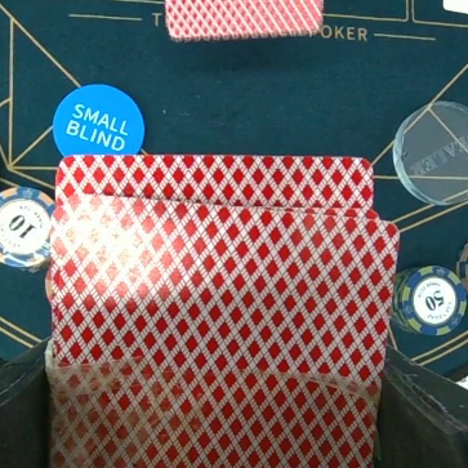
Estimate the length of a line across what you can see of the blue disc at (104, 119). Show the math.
Actual size: about 4.9 cm
Opposite edges: (53, 121), (142, 118)
Size in pixels = sqrt((142 - 53)^2 + (121 - 118)^2) = 89 px
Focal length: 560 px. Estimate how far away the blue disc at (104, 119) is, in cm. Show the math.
Distance = focal length * actual size / size in pixels = 560 * 4.9 / 89 = 30.8 cm
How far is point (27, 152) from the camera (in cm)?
31.0
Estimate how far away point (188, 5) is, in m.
0.22
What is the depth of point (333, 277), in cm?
10.6
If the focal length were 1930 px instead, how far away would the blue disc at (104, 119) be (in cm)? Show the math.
Distance = focal length * actual size / size in pixels = 1930 * 4.9 / 89 = 106.3 cm
